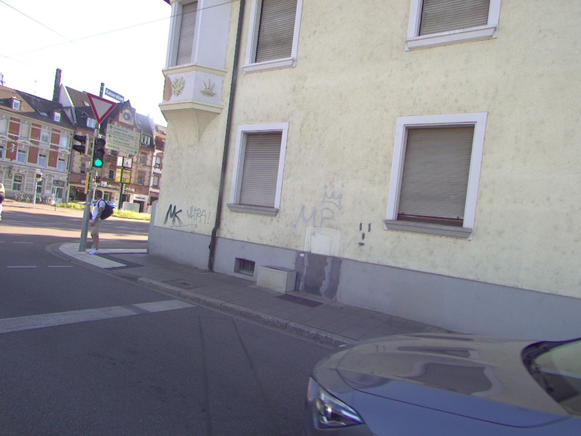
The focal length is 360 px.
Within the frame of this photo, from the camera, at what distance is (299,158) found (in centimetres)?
796

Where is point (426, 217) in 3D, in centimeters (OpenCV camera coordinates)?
(253, -2, 659)

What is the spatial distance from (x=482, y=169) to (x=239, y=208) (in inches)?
206

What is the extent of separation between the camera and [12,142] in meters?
49.4

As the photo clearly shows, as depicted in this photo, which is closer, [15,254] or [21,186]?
[15,254]

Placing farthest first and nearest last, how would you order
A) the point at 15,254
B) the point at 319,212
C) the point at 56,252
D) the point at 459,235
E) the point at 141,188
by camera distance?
the point at 141,188
the point at 56,252
the point at 15,254
the point at 319,212
the point at 459,235

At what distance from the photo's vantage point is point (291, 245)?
7.94 meters

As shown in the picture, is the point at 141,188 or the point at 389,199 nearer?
the point at 389,199

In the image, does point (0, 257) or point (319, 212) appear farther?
point (0, 257)

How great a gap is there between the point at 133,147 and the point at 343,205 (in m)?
7.30

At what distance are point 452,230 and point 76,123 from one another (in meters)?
62.8

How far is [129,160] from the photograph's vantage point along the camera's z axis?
34.1 meters

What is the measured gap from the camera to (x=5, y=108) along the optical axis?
4862 cm

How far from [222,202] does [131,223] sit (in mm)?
20749

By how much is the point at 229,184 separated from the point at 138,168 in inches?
2443

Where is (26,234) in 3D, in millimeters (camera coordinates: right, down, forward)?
(-9257, 551, 12813)

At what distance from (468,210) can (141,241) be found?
46.0ft

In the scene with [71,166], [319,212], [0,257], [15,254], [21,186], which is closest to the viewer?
[319,212]

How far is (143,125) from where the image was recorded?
68623 millimetres

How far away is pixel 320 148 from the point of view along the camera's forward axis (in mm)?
7671

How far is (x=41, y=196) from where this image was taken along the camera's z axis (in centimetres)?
5270

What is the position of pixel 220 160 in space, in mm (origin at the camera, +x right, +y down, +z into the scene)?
(-1770, -1425, 9267)

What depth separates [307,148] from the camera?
7.86 m
